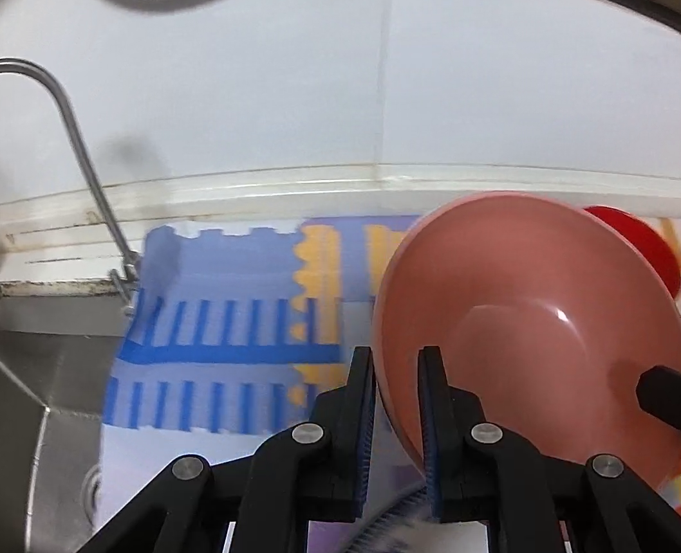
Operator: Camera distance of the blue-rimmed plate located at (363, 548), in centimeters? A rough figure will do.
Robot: About 18 cm.
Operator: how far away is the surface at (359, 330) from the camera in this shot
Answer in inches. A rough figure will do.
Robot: About 12 in.
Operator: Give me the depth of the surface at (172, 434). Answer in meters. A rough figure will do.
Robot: About 0.25 m.
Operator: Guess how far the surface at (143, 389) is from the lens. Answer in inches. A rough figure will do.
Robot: About 11 in.
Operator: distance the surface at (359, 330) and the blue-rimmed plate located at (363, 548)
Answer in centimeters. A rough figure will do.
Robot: About 17 cm.
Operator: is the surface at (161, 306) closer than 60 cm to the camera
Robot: Yes.
